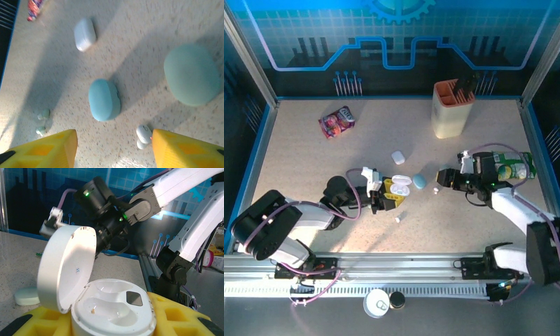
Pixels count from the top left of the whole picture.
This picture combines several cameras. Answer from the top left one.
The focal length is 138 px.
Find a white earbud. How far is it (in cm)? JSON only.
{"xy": [144, 134], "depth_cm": 15.1}
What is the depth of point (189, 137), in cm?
7.5
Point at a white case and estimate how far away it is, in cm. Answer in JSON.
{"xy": [84, 34], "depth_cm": 23.6}
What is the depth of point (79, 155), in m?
0.23
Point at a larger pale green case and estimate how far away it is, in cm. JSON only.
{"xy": [190, 75], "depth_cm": 12.0}
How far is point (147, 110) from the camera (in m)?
0.17
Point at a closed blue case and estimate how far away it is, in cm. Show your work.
Position in the image: (104, 100)
Edge pixels: (101, 78), (108, 120)
Size in the image = √((108 - 101)² + (120 - 78)²) = 43 px
Real size ≈ 5.7 cm
Depth = focal length × real size / size in the image = 138 × 5.7 / 43 = 18.3 cm
